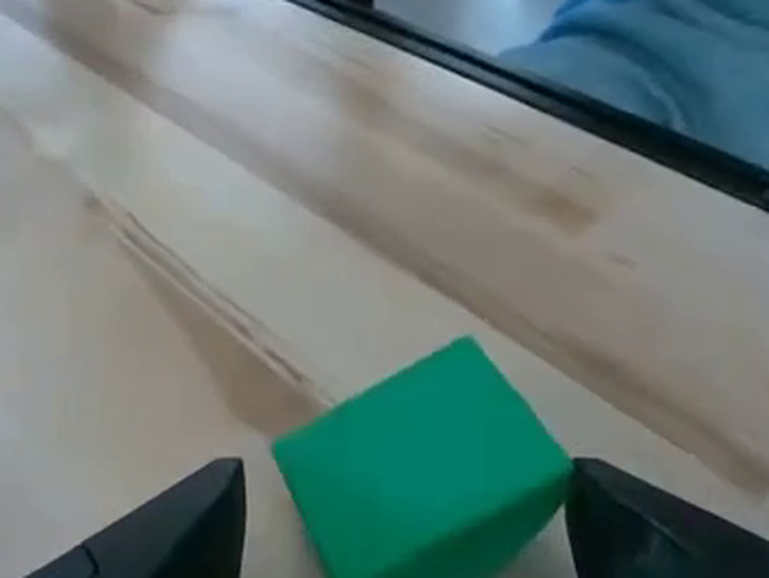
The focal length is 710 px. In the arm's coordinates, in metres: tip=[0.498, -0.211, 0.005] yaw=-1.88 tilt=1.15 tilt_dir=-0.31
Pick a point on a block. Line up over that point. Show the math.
Block: at (415, 472)
Going straight down, the gripper lands at: (415, 494)
Offset right in the picture ≈ 0.000 m
Offset up in the picture ≈ -0.002 m
Picture right, in the arm's axes = (cos(yaw), sin(yaw)) = (cos(-1.88), sin(-1.88)) = (-0.304, -0.953)
Picture up, in the arm's axes = (-sin(yaw), cos(yaw)) = (0.953, -0.304)
Move = offset right × picture right + offset up × picture up = 0.000 × (-0.304, -0.953) + (-0.002) × (0.953, -0.304) = (-0.002, 0.001) m
New position = tip + move = (0.498, -0.211) + (-0.002, 0.001) = (0.496, -0.210) m
Length of the move = √((-0.002)² + 0.001²) = 0.002 m
Lined up before the move (within 0.02 m)? 0.002 < 0.02, so yes
